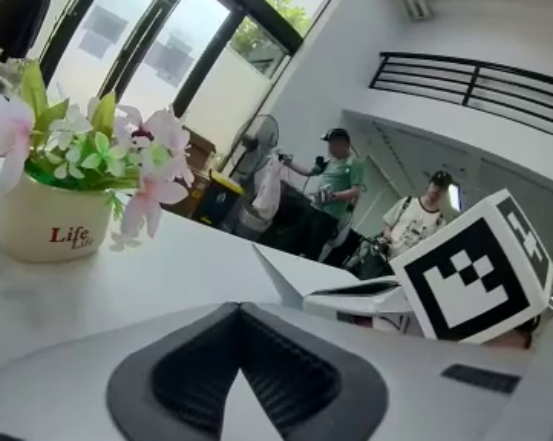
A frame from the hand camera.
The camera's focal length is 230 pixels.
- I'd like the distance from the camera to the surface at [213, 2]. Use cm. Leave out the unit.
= 193
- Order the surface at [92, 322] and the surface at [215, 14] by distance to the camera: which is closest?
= surface at [92, 322]
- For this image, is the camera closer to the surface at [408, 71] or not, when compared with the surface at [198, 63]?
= nope
